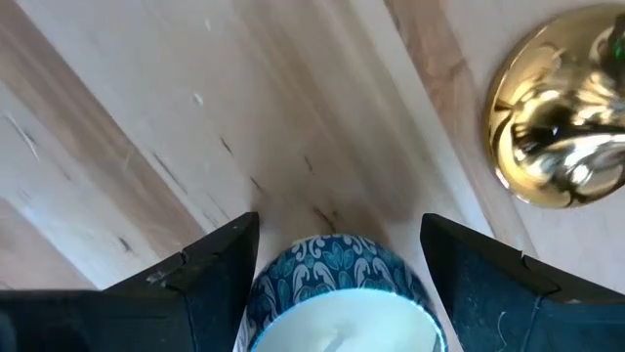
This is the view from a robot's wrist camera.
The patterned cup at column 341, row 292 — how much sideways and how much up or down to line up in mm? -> 3 mm to the left, 0 mm down
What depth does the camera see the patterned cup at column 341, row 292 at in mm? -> About 82 mm
